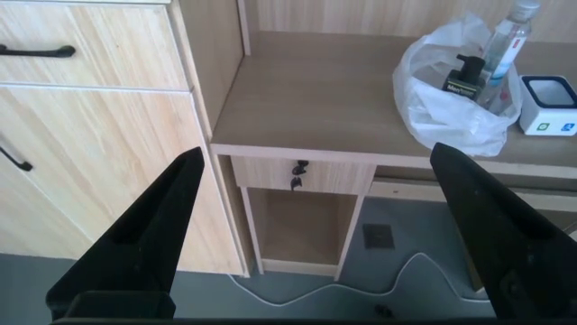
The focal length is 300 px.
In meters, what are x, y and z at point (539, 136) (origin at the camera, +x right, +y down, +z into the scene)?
(0.439, -0.052, 0.518)

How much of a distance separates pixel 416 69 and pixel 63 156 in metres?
0.677

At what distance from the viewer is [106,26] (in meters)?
0.359

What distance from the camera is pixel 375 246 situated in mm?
989

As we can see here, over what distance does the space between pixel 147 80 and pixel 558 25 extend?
88.6 centimetres

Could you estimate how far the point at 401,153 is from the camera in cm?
48.6

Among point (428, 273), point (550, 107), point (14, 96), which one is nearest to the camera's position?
point (14, 96)

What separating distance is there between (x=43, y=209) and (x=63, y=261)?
0.346m

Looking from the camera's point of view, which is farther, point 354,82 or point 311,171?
point 354,82

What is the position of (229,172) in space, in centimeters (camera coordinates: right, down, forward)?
(-12.1, 1.3, 59.8)

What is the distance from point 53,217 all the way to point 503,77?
0.995m

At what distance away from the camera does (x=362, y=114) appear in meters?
0.545

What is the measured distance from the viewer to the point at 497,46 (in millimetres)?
502

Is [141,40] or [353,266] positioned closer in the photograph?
[141,40]

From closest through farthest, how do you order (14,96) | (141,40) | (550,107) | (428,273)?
(141,40) → (14,96) → (550,107) → (428,273)

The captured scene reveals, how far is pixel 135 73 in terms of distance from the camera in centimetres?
40.3

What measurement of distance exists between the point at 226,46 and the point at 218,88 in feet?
0.282

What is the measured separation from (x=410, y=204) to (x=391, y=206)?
0.081 meters

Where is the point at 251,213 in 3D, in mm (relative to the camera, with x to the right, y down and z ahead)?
(-87, 107, 675)

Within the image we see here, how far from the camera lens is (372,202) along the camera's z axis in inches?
43.32

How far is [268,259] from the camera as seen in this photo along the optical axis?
2.855 ft

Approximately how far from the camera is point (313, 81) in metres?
0.604
